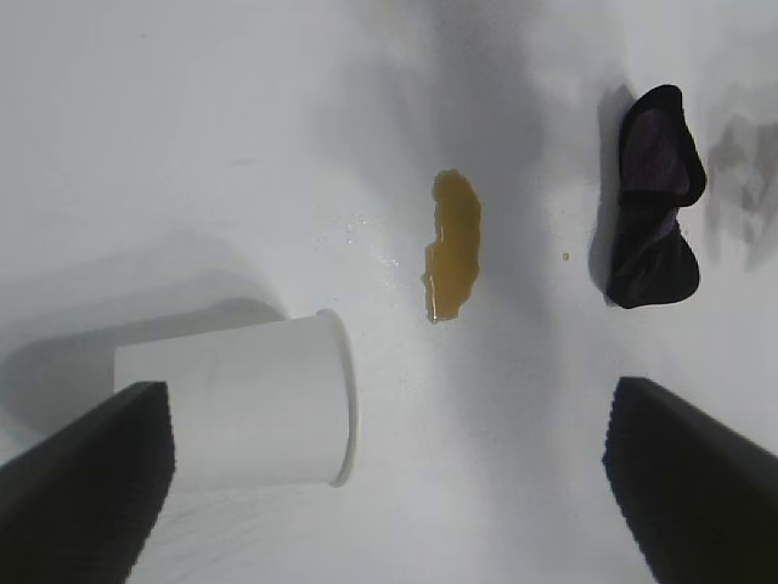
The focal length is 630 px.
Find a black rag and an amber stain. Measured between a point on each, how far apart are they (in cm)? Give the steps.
Black rag: at (649, 194), depth ~ 33.6 cm
Amber stain: at (455, 242), depth ~ 31.4 cm
Gap across the image ~ 10.9 cm
Depth gap = 33.6 - 31.4 = 2.2 cm
Straight-line distance = sqrt(gap across the image**2 + depth gap**2) = sqrt(10.9**2 + 2.2**2) = 11.1 cm
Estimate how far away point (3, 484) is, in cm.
8.3
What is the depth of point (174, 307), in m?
0.244
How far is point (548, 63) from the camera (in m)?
0.337
